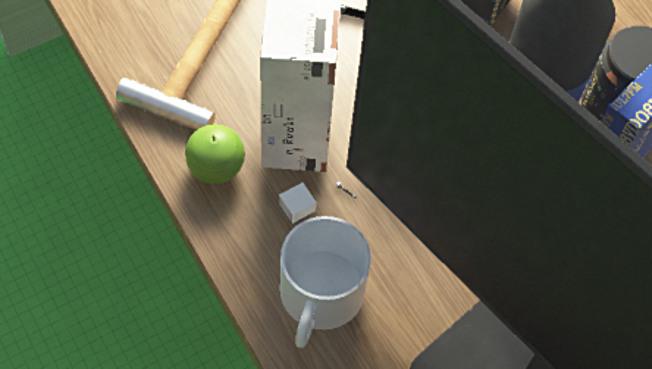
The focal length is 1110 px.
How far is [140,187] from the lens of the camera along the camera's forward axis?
1936 mm

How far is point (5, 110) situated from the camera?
199.6 cm

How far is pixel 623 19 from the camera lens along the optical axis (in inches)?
52.28

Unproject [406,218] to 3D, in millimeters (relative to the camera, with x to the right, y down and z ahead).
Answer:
(77, 32, 1069)

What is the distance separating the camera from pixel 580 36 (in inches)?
39.98

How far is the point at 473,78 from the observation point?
2.669 feet

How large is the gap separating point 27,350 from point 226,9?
0.782 meters

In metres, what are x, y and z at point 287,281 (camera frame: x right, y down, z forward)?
(-0.037, 0.093, 1.071)

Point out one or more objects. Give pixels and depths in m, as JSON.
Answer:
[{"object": "mug", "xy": [323, 271], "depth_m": 1.153}, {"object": "monitor", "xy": [596, 280], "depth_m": 0.853}]

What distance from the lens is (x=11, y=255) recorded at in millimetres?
1866

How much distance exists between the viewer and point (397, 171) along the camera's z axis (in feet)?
3.342

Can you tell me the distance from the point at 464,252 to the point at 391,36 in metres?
0.238

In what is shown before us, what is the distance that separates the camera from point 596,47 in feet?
3.400
